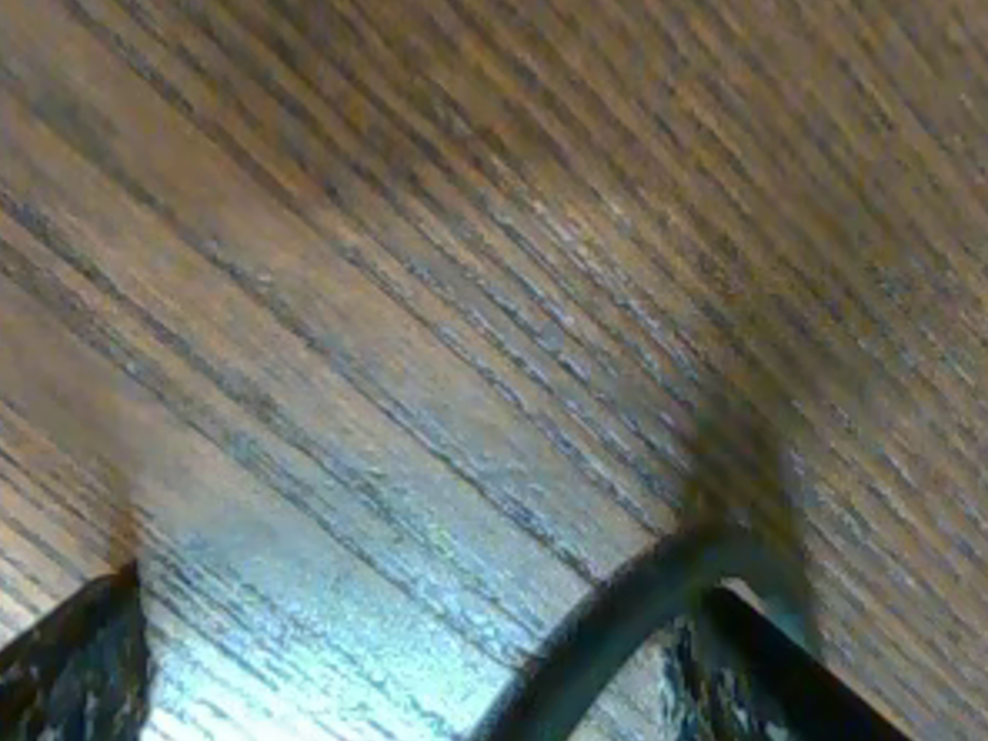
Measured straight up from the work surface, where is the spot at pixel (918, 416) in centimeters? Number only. 0.0
